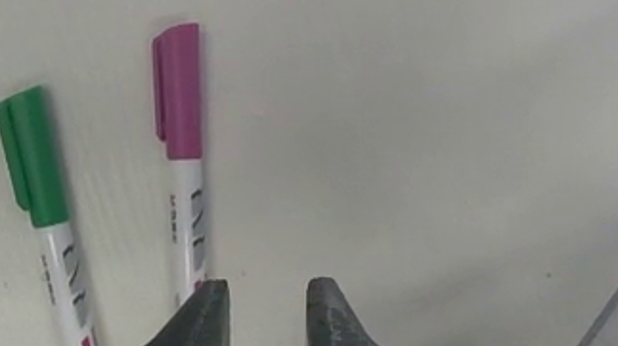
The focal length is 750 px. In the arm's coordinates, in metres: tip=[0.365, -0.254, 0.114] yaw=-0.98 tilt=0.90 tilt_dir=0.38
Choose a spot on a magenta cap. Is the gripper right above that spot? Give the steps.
Magenta cap: pixel (178, 46)
Going straight down, the gripper lands at: (210, 261)
Error right in the image ≈ -0.011 m
Error up in the image ≈ 0.065 m
Image right, in the arm's axes = (cos(yaw), sin(yaw)) = (cos(-0.98), sin(-0.98)) = (0.557, -0.830)
Image up, in the arm's axes = (-sin(yaw), cos(yaw)) = (0.830, 0.557)
Move = error right * image right + error up * image up = -0.011 * (0.557, -0.830) + 0.065 * (0.830, 0.557) = (0.048, 0.045) m
Goal = tip + move = (0.365, -0.254) + (0.048, 0.045) = (0.413, -0.209) m
Distance to move = sqrt(0.048^2 + 0.045^2) = 0.066 m
Lined up (within 0.02 m)? 0.066 >= 0.02, so no
